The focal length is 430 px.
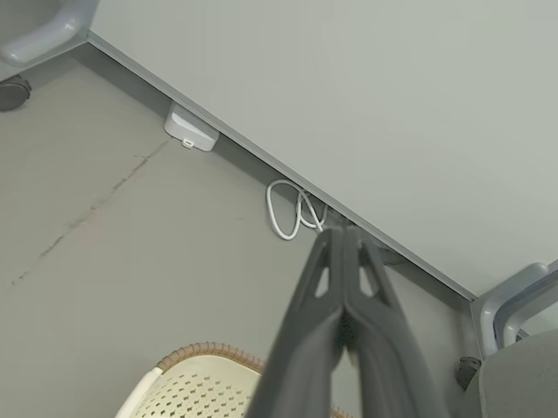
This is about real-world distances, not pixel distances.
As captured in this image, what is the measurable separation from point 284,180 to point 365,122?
243mm

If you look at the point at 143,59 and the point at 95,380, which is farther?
the point at 143,59

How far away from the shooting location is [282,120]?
751mm

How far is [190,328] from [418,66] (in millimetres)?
504

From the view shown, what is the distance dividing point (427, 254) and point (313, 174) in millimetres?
292

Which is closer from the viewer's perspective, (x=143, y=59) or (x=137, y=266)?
(x=137, y=266)

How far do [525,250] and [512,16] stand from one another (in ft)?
1.49

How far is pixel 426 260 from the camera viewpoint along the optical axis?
2.810 ft

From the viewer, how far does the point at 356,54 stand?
0.65 meters

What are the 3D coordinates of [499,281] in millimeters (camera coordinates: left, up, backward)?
(-468, -155, -842)

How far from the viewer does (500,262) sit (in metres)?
0.81

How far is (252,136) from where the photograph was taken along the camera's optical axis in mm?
787

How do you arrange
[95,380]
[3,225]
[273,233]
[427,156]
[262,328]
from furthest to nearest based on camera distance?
[273,233] > [427,156] > [262,328] > [3,225] > [95,380]

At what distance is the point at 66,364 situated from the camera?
0.50 meters

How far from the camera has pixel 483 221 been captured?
0.76 m

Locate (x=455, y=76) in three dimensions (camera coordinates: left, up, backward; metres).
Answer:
(-0.272, 0.206, -0.623)

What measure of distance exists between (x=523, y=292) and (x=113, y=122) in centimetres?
86.1

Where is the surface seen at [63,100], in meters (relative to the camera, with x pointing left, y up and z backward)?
(0.333, 0.172, -0.734)

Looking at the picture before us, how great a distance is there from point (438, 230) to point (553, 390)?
13.88 inches

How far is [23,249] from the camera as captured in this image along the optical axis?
0.56 m

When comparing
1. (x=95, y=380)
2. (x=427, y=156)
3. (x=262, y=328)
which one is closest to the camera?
(x=95, y=380)

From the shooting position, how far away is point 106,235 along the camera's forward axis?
625 millimetres
